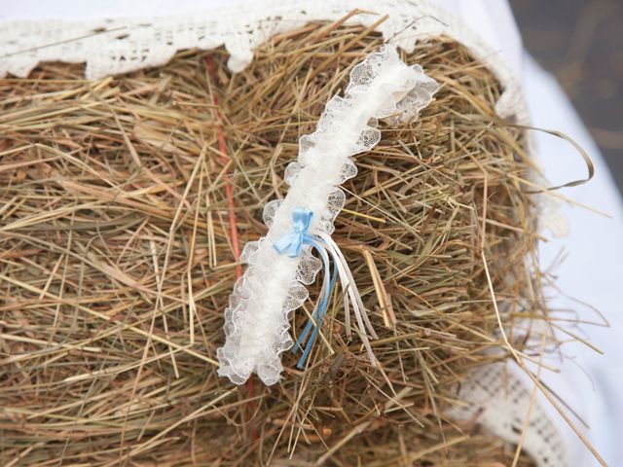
* **distance camera to the surface at (474,258):** 610 millimeters
* **the white lace trim cloth at (322,199) camera distance:** 573 millimeters
* **the blue ribbon streamer at (294,250) z-depth:** 565 millimeters
* **range the white lace trim cloth at (322,199) to the blue ribbon streamer at (294,250):** 32 millimeters
* **estimated depth of the surface at (340,160):** 571 millimeters
* **the surface at (340,160) distance from the surface at (474,258):** 104 millimeters
* **depth reading for the surface at (206,270):** 623 millimeters
* **depth at the surface at (30,161):** 626 millimeters
